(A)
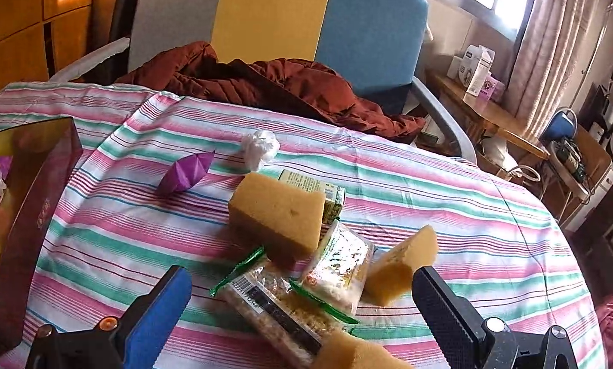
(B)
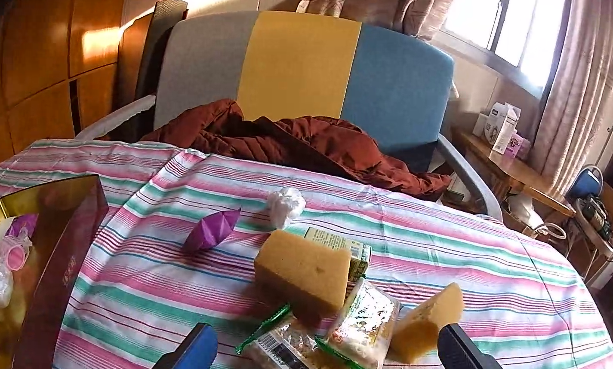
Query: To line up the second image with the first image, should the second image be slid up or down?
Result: up
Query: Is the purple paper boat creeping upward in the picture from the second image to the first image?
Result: yes
